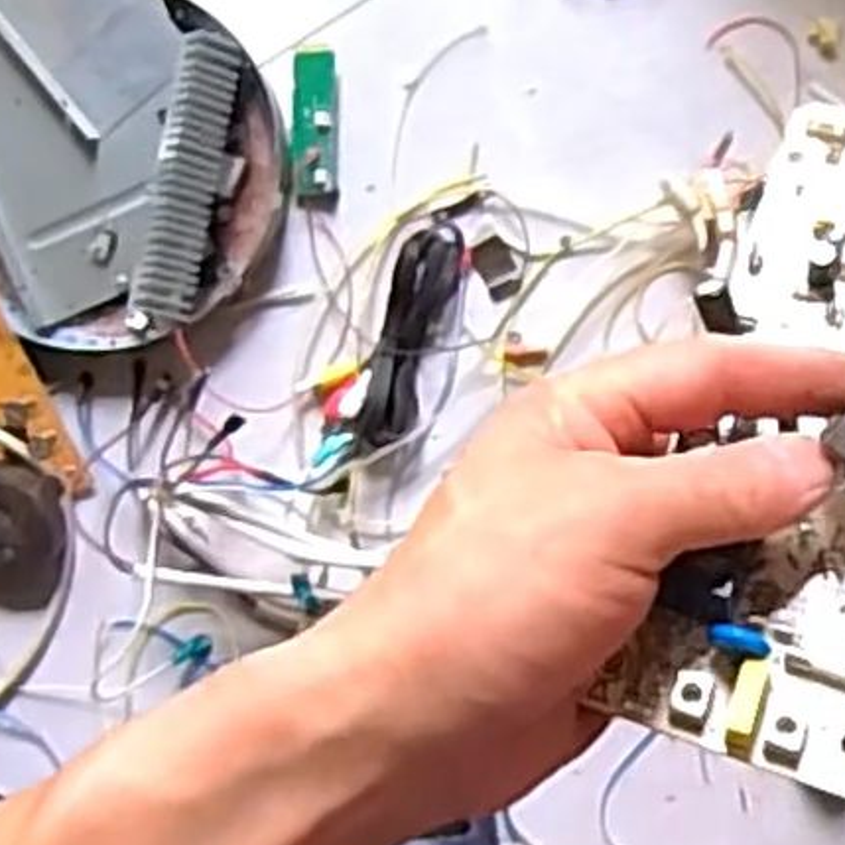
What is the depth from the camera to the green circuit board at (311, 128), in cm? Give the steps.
Opposite edges: (313, 48), (313, 209)
Real size across the line of sight ~ 8.9 cm
Size in pixels = 209 - 48 = 161 px
Focal length ~ 1360 px
Distance from the camera = focal length * real size / size in pixels = 1360 * 8.9 / 161 = 75.2 cm
